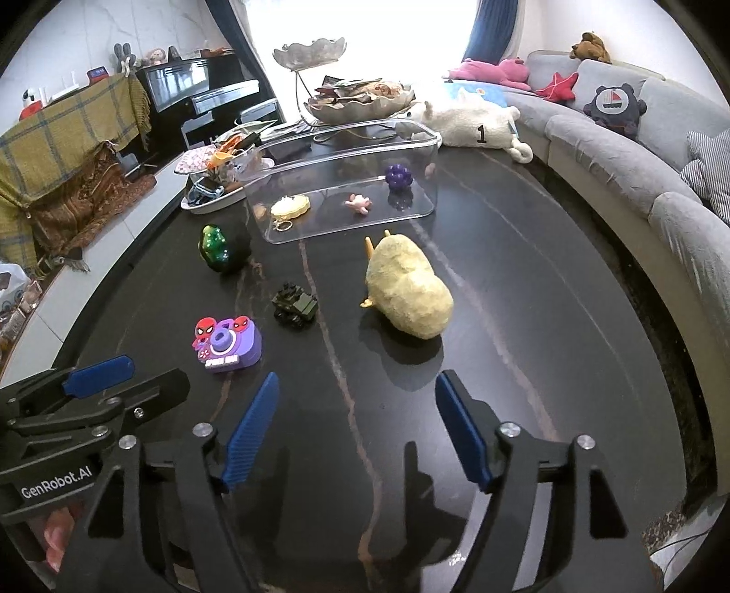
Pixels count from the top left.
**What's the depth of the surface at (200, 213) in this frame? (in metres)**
0.452 metres

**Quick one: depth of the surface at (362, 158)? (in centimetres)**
25.9 centimetres

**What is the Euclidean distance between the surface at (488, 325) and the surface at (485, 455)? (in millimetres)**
160 millimetres

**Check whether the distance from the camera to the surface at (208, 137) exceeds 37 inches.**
yes

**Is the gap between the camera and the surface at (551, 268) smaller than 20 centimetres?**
no

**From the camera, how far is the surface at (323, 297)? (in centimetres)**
25.5 centimetres

